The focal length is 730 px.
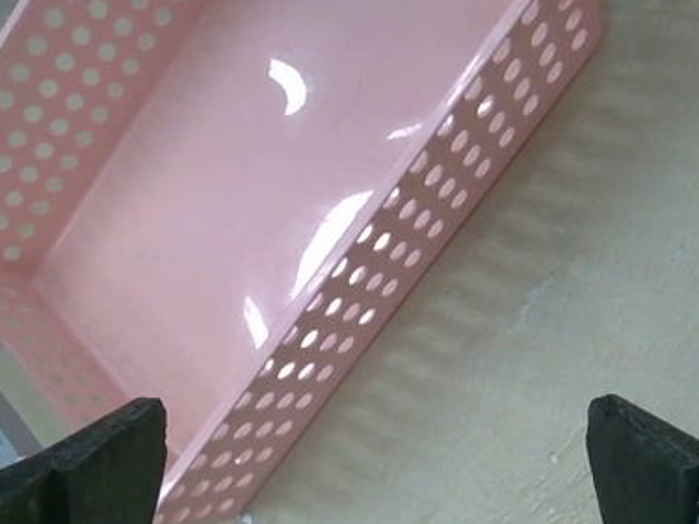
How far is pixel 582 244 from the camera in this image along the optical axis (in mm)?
286

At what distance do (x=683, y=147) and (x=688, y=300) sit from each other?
2.32 inches

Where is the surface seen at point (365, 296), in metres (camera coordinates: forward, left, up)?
(0.276, -0.006, -0.013)

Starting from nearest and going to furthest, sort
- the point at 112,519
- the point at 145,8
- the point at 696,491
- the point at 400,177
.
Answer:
1. the point at 696,491
2. the point at 112,519
3. the point at 400,177
4. the point at 145,8

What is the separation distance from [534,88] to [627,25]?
0.189ft

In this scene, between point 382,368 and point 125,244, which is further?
point 125,244

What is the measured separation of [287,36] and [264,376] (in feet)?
0.64

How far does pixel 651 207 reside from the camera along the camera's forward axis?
277 mm

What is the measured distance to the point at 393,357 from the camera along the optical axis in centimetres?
31.3

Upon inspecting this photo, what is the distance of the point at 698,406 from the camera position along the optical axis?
0.25 m

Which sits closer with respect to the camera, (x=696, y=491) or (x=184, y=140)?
(x=696, y=491)

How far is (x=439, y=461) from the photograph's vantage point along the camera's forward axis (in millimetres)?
294

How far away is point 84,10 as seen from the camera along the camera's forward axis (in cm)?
35.5

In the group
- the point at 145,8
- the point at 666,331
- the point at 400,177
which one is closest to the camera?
the point at 400,177

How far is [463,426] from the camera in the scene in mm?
293

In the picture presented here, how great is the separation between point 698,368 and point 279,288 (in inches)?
7.26

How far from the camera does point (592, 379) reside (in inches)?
10.77

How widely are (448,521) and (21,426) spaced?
0.18m

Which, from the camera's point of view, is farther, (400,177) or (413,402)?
(413,402)

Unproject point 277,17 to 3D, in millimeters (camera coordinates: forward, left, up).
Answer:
(379, 35, 121)

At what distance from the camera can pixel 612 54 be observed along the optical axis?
297mm

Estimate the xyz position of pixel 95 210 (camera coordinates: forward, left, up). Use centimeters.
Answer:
(41.1, 13.9, 2.7)

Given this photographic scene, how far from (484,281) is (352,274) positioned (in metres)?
0.07
